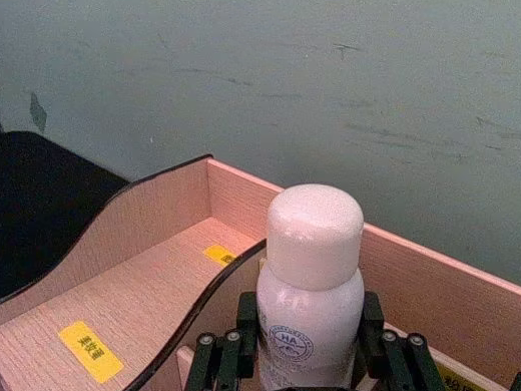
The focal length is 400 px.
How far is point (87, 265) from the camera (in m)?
0.261
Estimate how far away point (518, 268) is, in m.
0.279
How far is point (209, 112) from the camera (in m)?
0.419
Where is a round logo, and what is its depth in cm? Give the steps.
Position in the image: (291, 342)
Opposite edges: (269, 333), (311, 354)
Span in pixels = √((311 − 269)² + (354 − 333)²) = 47 px
Actual span ≈ 1.7 cm
Distance = focal length × actual span / span in pixels = 400 × 1.7 / 47 = 14.5 cm
